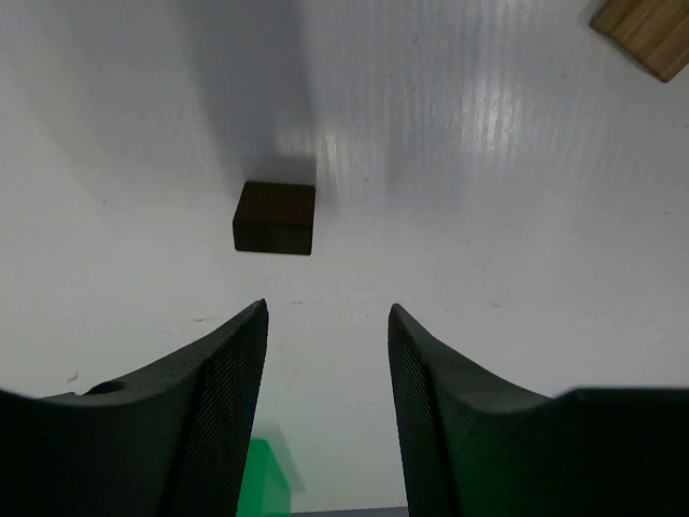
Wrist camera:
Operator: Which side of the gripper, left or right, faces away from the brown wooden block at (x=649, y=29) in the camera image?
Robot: left
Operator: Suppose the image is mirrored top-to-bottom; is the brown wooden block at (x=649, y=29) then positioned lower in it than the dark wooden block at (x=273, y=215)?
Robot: yes
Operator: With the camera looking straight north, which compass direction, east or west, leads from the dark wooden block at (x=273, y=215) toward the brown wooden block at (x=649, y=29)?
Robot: east
